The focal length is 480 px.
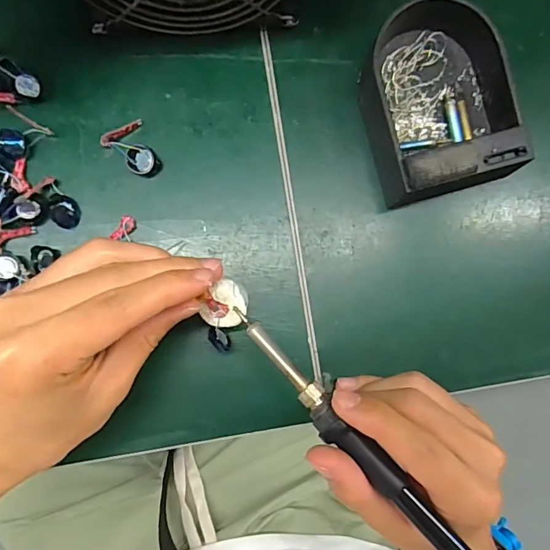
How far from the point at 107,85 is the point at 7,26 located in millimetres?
63

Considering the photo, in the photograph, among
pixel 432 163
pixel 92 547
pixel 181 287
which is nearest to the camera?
pixel 181 287

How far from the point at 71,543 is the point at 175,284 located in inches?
15.34

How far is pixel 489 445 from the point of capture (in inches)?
9.11

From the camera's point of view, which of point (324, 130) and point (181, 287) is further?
point (324, 130)

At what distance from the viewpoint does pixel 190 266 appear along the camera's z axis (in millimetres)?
223

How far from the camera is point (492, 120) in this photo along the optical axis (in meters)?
0.296

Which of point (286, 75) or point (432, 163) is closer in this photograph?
point (432, 163)

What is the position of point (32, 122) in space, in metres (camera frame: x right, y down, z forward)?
(-0.134, -0.081, 0.277)

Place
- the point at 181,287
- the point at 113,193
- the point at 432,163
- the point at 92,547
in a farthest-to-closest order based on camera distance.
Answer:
the point at 92,547
the point at 113,193
the point at 432,163
the point at 181,287

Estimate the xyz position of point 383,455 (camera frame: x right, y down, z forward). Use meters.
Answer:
(0.052, 0.087, 0.219)

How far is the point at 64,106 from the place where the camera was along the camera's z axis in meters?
0.288

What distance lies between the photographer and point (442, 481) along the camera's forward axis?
0.689 feet

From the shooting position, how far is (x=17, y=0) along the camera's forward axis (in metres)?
0.292

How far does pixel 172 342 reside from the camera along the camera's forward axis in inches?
11.23

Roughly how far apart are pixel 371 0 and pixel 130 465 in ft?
1.521

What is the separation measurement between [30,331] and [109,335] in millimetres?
29

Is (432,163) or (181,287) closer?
(181,287)

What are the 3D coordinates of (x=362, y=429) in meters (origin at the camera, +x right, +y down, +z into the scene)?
(0.041, 0.073, 0.216)

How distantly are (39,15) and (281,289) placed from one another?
8.19 inches

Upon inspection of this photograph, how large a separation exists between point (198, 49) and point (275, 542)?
16.18 inches

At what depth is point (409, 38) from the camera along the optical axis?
11.60 inches

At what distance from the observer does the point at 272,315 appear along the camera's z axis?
0.283 m
